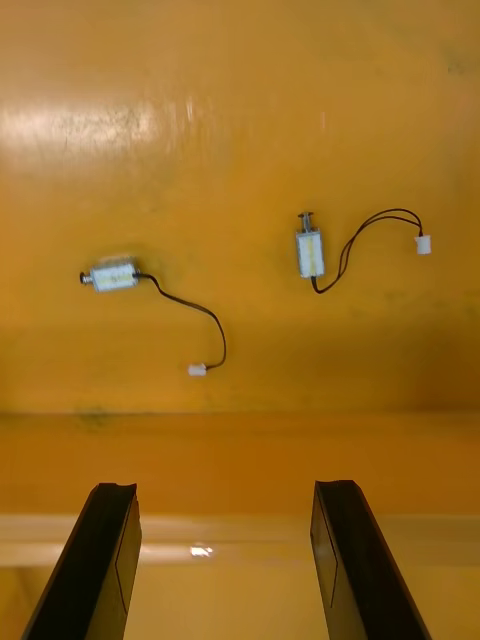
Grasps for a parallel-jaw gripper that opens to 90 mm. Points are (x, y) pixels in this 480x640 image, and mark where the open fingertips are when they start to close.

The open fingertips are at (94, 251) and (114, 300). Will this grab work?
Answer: Yes

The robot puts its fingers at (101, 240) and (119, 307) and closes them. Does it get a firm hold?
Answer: Yes

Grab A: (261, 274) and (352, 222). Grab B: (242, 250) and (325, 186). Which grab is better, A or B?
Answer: A

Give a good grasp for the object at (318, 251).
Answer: [[271, 249], [343, 238]]

